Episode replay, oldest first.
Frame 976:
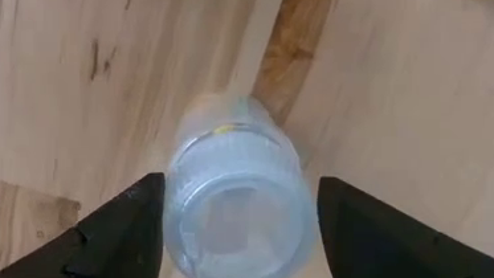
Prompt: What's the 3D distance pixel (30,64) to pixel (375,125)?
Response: 11.6 centimetres

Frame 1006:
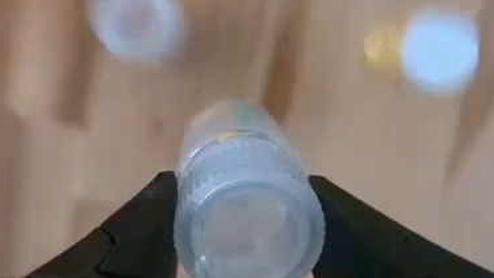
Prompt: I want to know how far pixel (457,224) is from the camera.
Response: 24.3 centimetres

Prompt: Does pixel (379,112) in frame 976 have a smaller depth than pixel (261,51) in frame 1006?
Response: yes

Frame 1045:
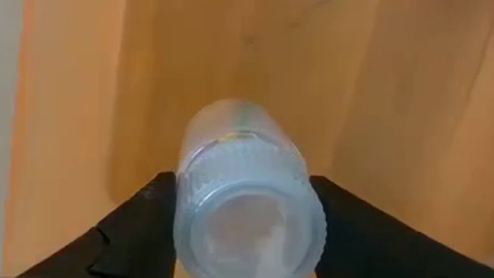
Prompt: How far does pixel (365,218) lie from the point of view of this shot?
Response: 8.2 centimetres

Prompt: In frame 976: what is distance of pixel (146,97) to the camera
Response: 13.8 centimetres

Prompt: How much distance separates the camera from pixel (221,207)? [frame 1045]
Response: 8.9 centimetres

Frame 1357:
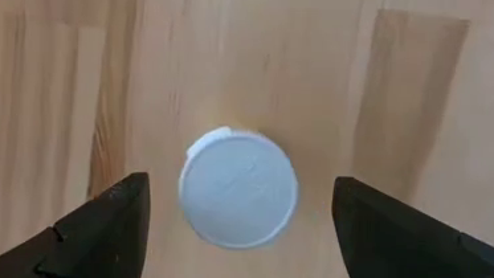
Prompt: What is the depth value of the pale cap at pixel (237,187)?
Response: 10.0 centimetres

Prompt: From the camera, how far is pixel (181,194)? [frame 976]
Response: 8.9 centimetres

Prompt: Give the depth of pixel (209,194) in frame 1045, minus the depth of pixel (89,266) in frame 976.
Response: 2.6 centimetres

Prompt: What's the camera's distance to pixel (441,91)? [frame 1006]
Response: 22.7 centimetres

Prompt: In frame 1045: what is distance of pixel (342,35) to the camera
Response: 15.6 centimetres

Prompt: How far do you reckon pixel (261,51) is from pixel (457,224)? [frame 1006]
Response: 14.1 centimetres

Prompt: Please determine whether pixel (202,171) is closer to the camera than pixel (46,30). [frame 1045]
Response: yes

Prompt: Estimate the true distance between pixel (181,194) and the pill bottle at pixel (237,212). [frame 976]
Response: 1.2 centimetres

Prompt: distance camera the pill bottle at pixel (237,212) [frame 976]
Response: 9.0 centimetres

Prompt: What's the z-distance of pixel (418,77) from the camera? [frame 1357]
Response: 15.7 centimetres

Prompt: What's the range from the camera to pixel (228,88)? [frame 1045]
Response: 15.6 centimetres

